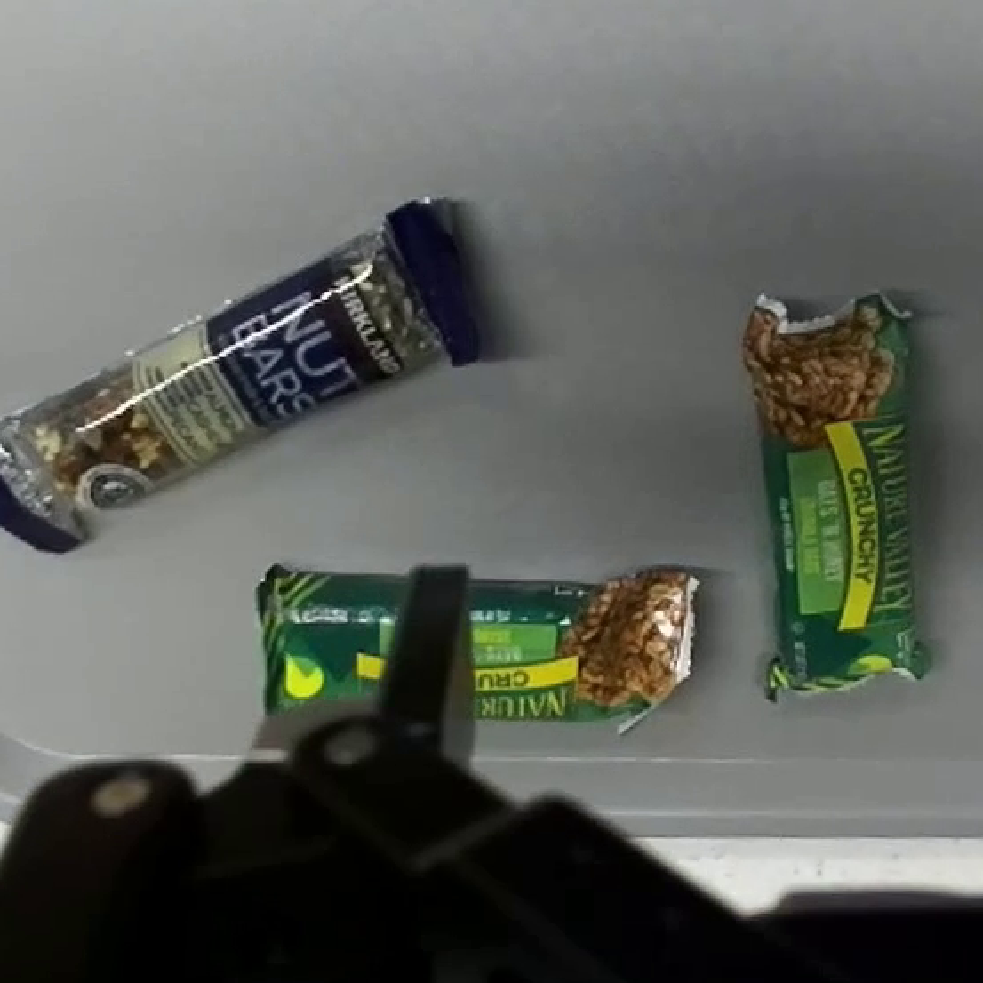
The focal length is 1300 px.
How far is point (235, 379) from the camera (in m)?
0.36
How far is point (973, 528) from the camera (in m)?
0.41
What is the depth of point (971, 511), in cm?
40.2
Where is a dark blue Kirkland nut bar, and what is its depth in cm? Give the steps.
Location: (356, 317)
Edge pixels: (190, 320), (246, 443)
Apparent span = √((246 − 190)² + (443 − 320)²) = 135 px
Real span ≈ 3.7 cm
Depth = focal length × real span ÷ apparent span = 1300 × 3.7 ÷ 135 = 35.6 cm
